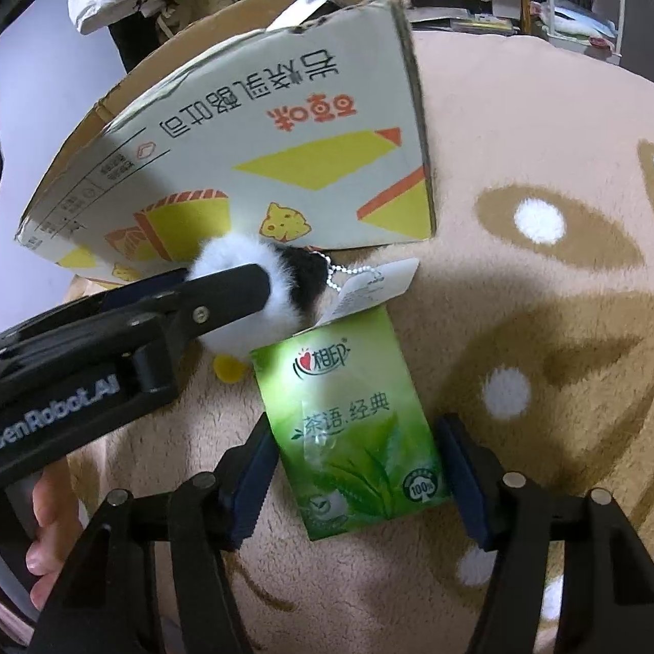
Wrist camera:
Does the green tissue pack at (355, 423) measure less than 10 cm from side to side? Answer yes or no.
Yes
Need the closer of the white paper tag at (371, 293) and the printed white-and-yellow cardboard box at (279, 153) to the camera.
I'd say the printed white-and-yellow cardboard box.
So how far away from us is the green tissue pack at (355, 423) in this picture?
Its depth is about 9.9 cm.
